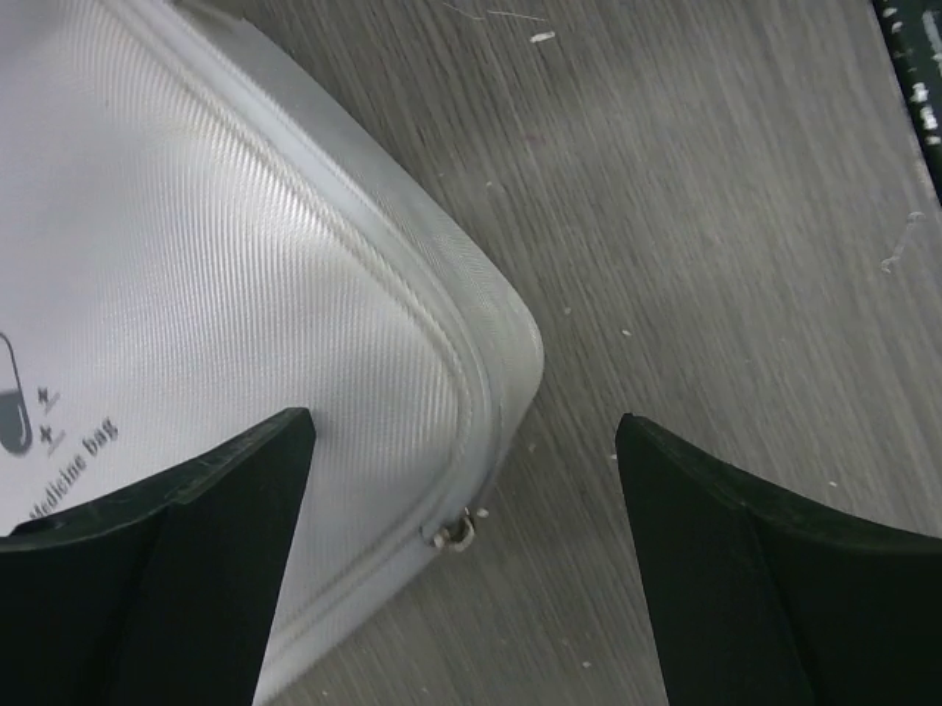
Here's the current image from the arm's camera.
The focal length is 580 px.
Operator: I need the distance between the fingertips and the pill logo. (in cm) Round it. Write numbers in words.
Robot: fourteen centimetres
